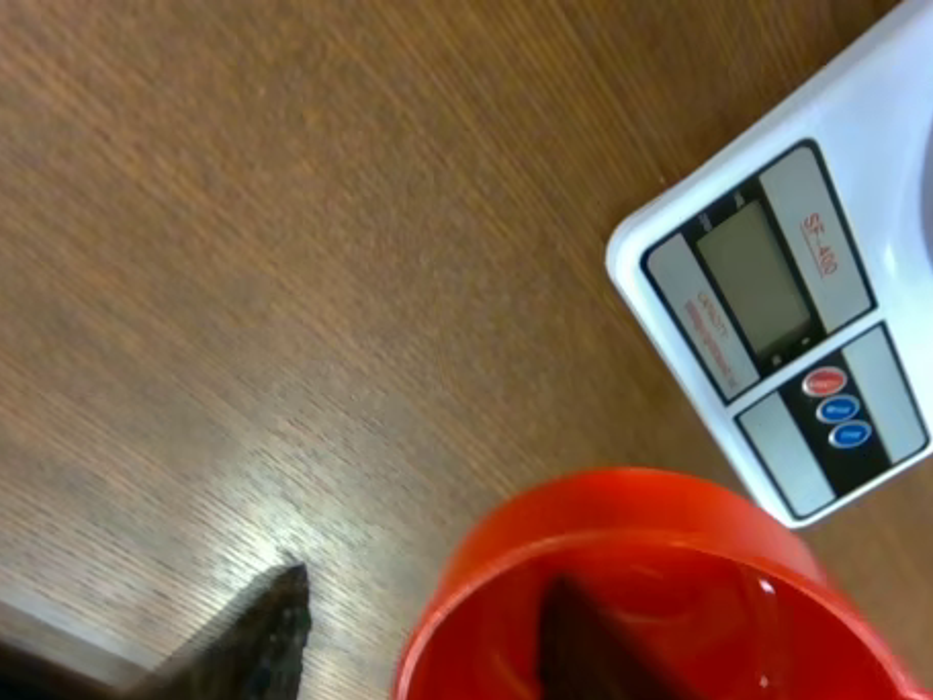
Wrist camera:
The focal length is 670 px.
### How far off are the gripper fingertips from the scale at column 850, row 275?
17.8 centimetres.

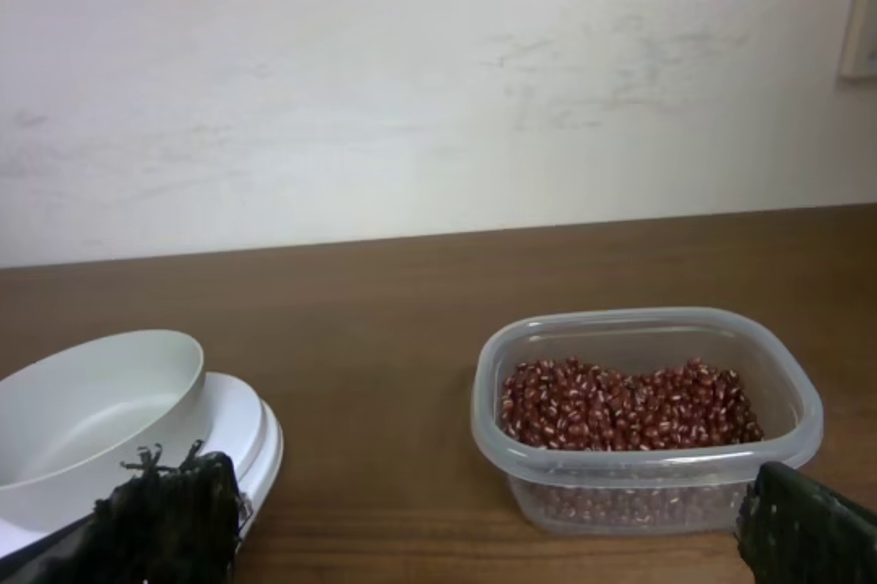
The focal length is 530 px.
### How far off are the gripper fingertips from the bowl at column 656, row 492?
16.6 centimetres.

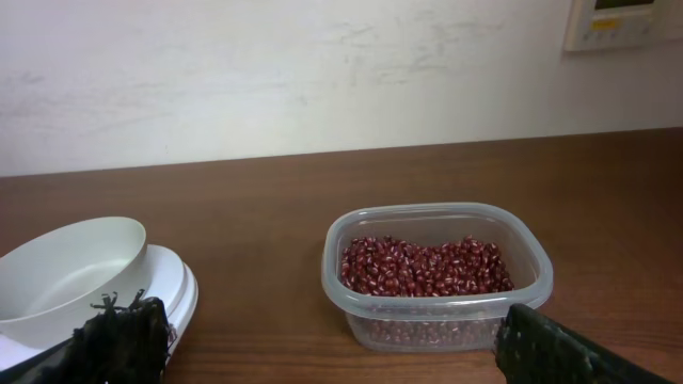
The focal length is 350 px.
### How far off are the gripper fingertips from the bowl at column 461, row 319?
15.3 centimetres.

